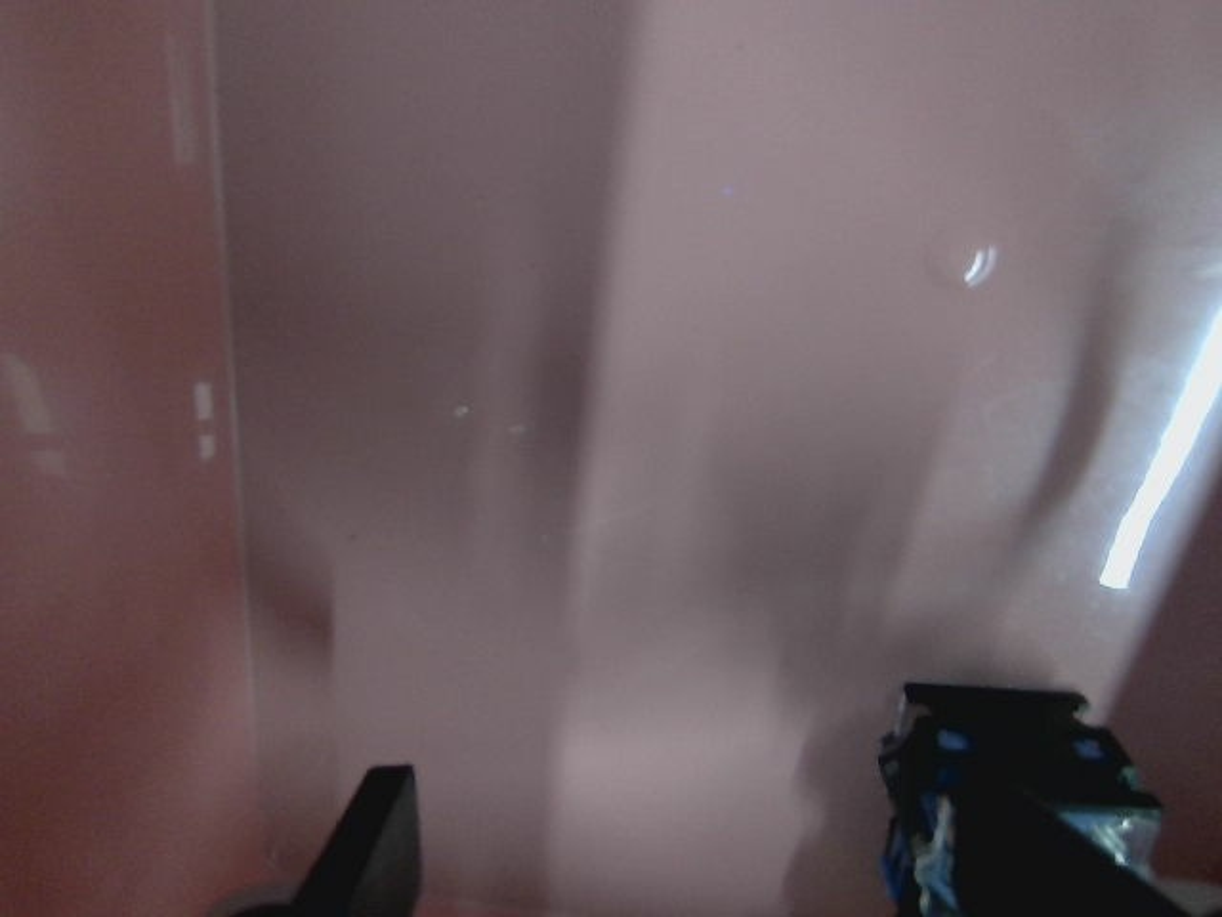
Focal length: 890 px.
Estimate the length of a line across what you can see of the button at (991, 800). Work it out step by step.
Real span ≈ 4.3 cm
Edge pixels: (888, 800), (1156, 800)
Span in the image = 1156 - 888 = 268 px
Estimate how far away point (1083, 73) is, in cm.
11.9
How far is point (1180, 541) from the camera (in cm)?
14.6
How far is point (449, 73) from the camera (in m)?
0.124
